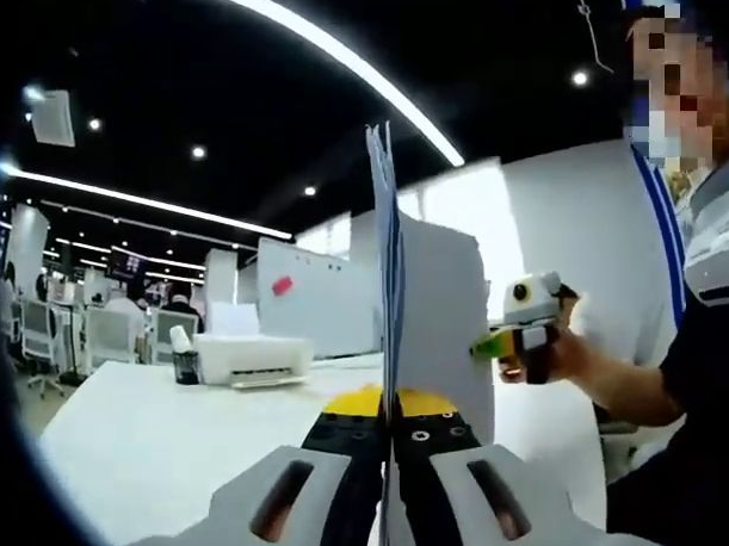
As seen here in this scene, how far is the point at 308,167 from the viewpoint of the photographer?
292.1cm

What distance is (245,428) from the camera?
36.4 centimetres

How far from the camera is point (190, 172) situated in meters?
2.592

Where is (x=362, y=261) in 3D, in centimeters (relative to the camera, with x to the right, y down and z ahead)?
(-3.3, -16.1, 358.6)

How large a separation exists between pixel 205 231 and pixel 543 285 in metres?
5.432

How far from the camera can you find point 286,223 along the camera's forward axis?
4424 millimetres

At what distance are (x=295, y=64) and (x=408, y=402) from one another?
7.612 ft

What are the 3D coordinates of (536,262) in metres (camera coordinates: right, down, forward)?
(1.734, -0.102, 2.122)

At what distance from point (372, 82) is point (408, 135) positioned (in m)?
1.146

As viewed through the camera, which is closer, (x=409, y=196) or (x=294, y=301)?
(x=294, y=301)

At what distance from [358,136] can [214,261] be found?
4074 mm

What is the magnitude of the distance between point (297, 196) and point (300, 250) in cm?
253.8

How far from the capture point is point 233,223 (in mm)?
3783

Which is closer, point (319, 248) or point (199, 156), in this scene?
point (199, 156)

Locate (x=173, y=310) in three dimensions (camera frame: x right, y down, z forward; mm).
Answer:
(-1782, 345, 1818)

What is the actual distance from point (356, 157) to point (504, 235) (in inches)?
75.53

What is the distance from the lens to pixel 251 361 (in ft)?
2.358

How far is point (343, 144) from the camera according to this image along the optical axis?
8.405 ft

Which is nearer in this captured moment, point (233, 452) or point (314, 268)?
point (233, 452)

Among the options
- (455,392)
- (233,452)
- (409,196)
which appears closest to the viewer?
(455,392)

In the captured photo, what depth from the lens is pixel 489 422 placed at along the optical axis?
20.7 centimetres

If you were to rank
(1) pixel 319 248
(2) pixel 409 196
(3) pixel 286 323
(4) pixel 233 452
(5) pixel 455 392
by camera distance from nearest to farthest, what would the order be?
1. (5) pixel 455 392
2. (4) pixel 233 452
3. (3) pixel 286 323
4. (2) pixel 409 196
5. (1) pixel 319 248

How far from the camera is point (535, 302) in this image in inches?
10.48
